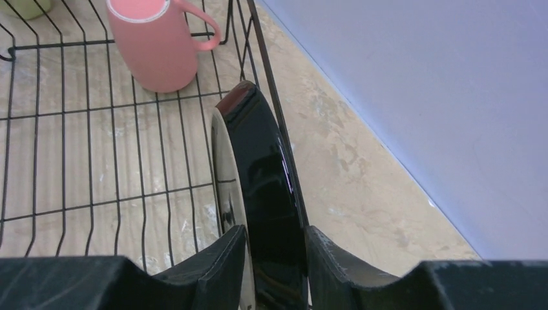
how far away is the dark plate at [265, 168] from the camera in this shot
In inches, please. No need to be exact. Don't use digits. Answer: Five inches.
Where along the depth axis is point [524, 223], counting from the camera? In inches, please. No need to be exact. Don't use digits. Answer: Twelve inches.
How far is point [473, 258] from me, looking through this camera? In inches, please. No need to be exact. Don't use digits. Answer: Fourteen inches.
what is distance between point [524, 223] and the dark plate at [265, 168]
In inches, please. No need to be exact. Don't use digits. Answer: Thirteen inches.
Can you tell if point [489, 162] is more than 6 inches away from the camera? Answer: Yep.
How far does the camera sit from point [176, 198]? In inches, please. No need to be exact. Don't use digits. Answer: Thirteen inches.
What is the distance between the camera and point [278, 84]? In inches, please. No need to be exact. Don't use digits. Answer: Sixteen inches.
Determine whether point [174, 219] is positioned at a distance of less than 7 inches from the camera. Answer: Nope.
